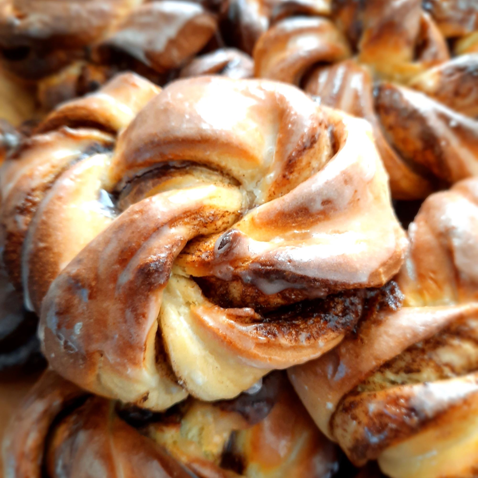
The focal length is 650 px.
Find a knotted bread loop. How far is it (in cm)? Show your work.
Pixel: (218, 240)
Edges: (43, 343), (376, 151)
Apparent size = sqrt((376 - 43)**2 + (343 - 151)**2) = 384 px
Physical size ~ 9.5 cm
Distance from the camera = focal length * physical size / apparent size = 650 * 9.5 / 384 = 16.1 cm
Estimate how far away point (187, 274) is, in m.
0.162
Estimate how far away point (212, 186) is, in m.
0.166
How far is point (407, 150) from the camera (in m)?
0.209
